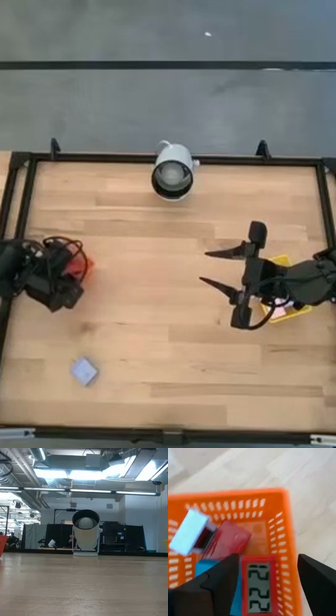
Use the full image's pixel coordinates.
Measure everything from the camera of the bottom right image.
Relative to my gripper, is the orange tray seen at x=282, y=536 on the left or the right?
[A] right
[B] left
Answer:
A
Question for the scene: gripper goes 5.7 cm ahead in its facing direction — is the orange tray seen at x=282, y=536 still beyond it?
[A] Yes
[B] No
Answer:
B
